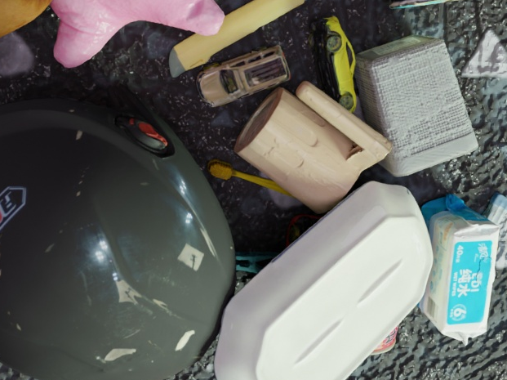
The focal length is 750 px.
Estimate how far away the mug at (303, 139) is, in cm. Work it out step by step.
Edges: (257, 108), (355, 182)
Actual size ≈ 11.8 cm
Size in pixels = √((355 - 257)² + (182 - 108)²) = 123 px
Depth = focal length · actual size / size in pixels = 750 · 11.8 / 123 = 72.0 cm
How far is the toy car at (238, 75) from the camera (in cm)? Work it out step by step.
Edges: (200, 91), (286, 61)
Actual size ≈ 8.9 cm
Size in pixels = √((286 - 200)² + (91 - 61)²) = 91 px
Depth = focal length · actual size / size in pixels = 750 · 8.9 / 91 = 73.4 cm
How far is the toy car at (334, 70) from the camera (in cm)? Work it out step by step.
Edges: (330, 16), (352, 112)
Actual size ≈ 9.7 cm
Size in pixels = √((352 - 330)² + (112 - 16)²) = 98 px
Depth = focal length · actual size / size in pixels = 750 · 9.7 / 98 = 74.2 cm
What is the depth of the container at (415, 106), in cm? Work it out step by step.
Edges: (391, 41), (433, 165)
Actual size ≈ 13.0 cm
Size in pixels = √((433 - 391)² + (165 - 41)²) = 131 px
Depth = focal length · actual size / size in pixels = 750 · 13.0 / 131 = 74.4 cm
